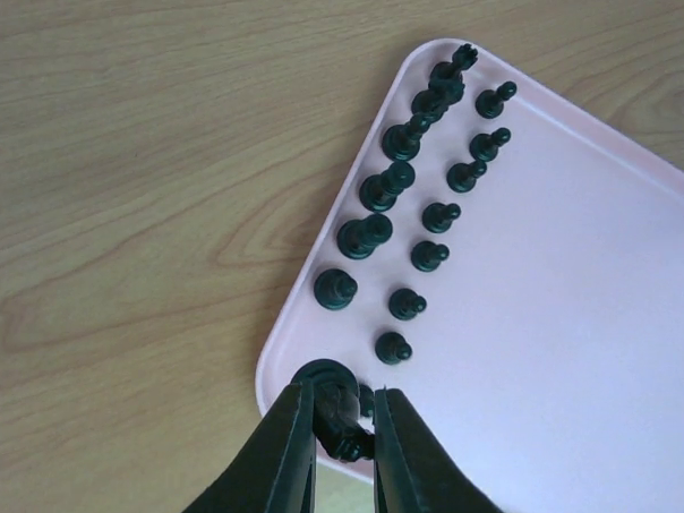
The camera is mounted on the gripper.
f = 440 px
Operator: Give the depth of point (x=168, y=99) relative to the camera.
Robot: 208 mm
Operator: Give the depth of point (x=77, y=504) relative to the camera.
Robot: 181 mm
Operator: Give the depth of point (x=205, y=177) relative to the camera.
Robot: 208 mm
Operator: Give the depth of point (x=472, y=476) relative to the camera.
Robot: 218 mm
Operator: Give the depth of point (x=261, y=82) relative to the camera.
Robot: 219 mm
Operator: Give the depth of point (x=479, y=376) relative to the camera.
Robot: 224 mm
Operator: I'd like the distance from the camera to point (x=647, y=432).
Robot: 243 mm
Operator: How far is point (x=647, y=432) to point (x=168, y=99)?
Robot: 306 mm
